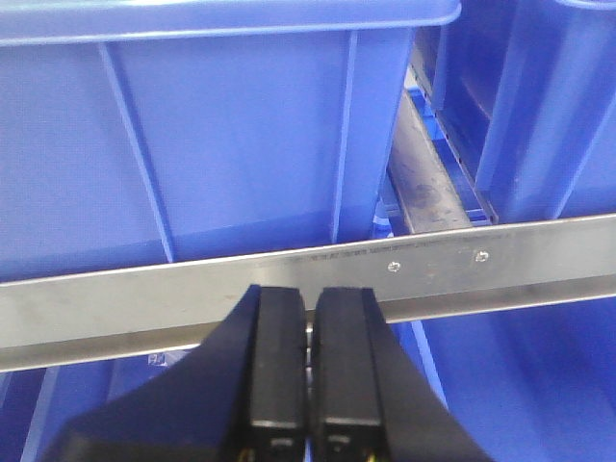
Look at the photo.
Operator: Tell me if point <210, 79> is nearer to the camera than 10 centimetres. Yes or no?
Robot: No
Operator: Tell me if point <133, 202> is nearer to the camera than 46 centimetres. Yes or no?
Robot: Yes
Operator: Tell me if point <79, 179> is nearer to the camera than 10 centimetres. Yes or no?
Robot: No
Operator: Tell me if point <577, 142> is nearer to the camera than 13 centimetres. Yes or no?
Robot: No
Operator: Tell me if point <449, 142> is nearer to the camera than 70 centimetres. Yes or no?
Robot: Yes
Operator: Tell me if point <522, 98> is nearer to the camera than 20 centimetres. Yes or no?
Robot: No
